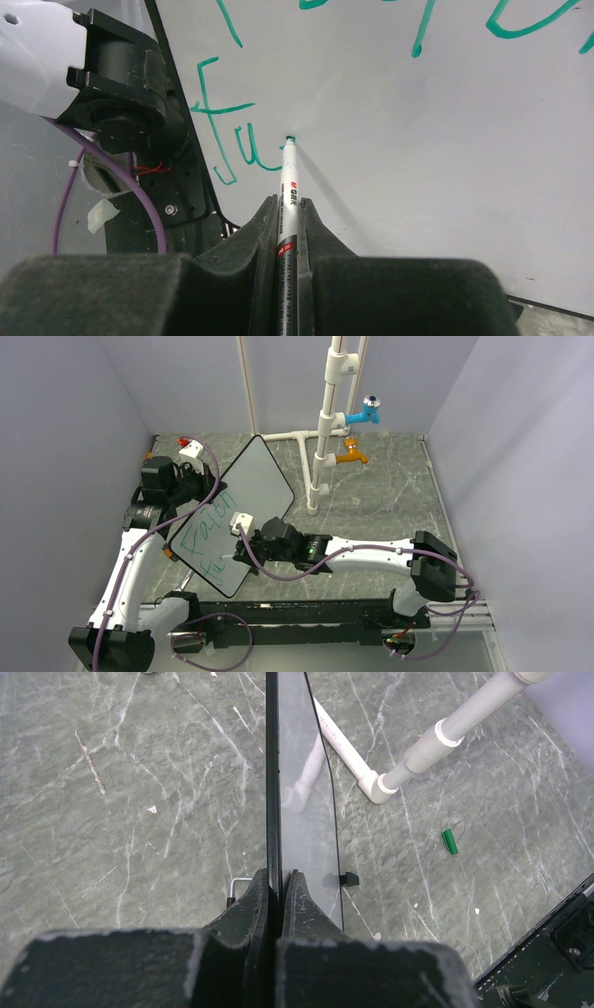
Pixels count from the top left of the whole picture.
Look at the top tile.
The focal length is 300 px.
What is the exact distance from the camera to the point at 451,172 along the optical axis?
176 millimetres

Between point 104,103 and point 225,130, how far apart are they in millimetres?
92

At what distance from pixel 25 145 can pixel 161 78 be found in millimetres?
252

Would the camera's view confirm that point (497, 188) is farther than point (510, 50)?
Yes

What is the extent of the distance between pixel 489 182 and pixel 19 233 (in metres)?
0.452

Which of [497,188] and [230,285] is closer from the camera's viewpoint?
[230,285]

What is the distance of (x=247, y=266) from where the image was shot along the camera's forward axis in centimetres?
6.8

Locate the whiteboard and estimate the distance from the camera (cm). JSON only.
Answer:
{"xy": [434, 133], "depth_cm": 16.0}

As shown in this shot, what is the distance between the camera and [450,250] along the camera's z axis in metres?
0.234

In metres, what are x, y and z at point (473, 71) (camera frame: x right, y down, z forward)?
(0.074, -0.042, 0.131)

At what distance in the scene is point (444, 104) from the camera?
0.146 m

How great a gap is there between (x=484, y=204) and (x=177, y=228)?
0.281m

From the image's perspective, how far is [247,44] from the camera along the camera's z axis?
15.0 centimetres

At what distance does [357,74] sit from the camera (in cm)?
14.7

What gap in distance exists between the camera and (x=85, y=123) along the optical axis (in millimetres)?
228

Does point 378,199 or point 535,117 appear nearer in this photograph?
point 535,117

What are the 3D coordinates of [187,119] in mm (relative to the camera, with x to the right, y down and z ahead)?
(-77, -31, 202)

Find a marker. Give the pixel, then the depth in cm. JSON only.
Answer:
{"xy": [287, 178], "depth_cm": 15.2}

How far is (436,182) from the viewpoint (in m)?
0.184
